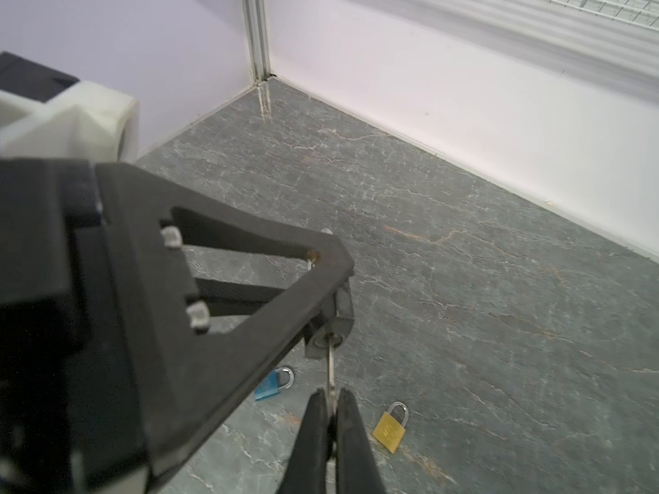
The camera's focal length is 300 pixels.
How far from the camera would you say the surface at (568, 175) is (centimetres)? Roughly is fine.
about 47 cm
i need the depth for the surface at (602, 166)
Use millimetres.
about 439 mm
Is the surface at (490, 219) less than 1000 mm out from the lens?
yes
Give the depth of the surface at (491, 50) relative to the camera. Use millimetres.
about 436 mm
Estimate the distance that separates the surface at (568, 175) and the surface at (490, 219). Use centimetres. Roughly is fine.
about 14 cm
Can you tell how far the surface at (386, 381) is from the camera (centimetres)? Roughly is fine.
about 33 cm
